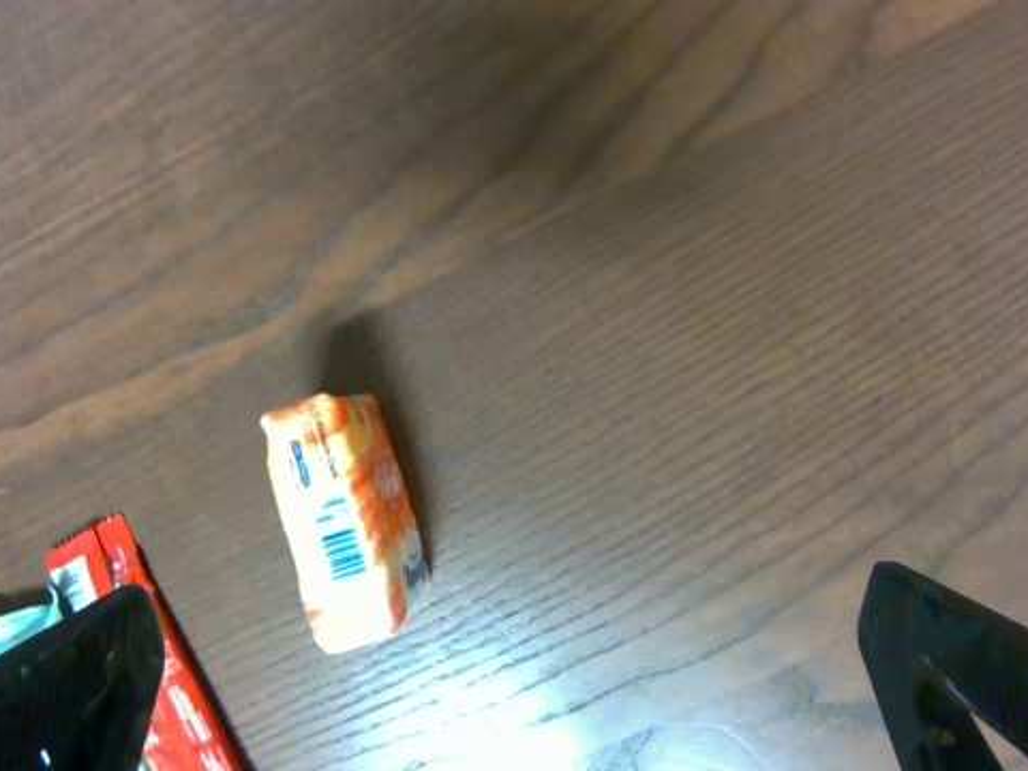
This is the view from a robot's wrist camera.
Question: Along whichever side is longest, how long is the small orange box at (345, 519) in mm?
Answer: 75

Question: How far back from the lens is the small orange box at (345, 519) in mm?
Answer: 204

